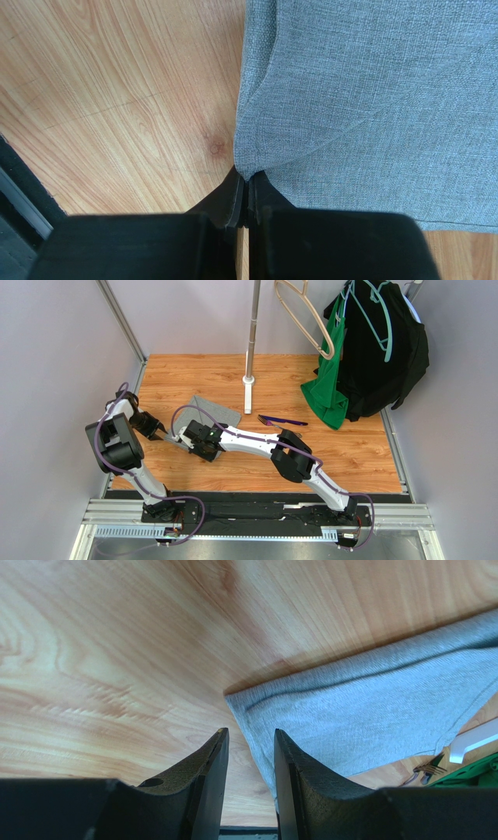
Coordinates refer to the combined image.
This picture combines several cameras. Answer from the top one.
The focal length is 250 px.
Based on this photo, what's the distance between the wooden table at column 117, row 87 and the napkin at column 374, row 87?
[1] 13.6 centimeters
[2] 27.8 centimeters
1

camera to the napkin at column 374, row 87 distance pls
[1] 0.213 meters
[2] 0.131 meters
2

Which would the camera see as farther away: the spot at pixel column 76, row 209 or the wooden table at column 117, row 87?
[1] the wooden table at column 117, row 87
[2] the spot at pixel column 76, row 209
2

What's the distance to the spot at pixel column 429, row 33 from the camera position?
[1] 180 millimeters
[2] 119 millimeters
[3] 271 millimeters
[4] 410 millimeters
2

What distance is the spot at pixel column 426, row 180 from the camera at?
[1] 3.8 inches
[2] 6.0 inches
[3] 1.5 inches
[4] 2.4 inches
2

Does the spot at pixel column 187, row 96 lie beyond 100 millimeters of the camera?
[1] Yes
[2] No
1

